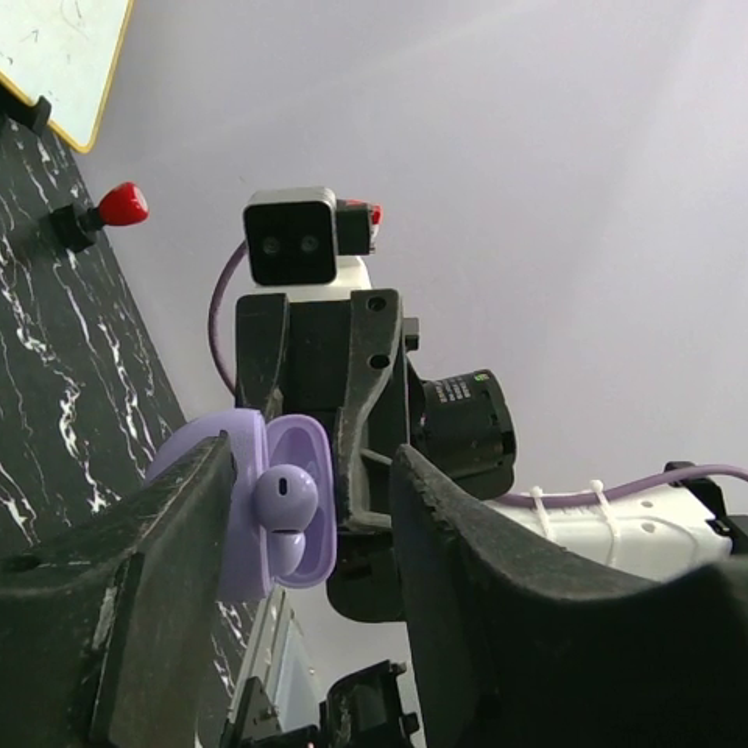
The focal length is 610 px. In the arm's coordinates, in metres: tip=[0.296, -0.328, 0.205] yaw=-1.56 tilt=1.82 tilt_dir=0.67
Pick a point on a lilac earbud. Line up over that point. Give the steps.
Lilac earbud: at (284, 499)
Going straight down, the gripper lands at: (276, 467)
Error right in the picture ≈ 0.007 m
Error up in the picture ≈ -0.006 m
Picture right, in the arm's axes = (cos(yaw), sin(yaw)) = (cos(-1.56), sin(-1.56)) = (0.011, -1.000)
Picture up, in the arm's axes = (-sin(yaw), cos(yaw)) = (1.000, 0.011)
Move = error right × picture right + error up × picture up = 0.007 × (0.011, -1.000) + (-0.006) × (1.000, 0.011) = (-0.006, -0.007) m
Target = tip + move = (0.296, -0.328) + (-0.006, -0.007) = (0.290, -0.335) m
Distance to move = √((-0.006)² + (-0.007)²) = 0.009 m
Lined up already (within 0.02 m)? 0.009 < 0.02, so yes
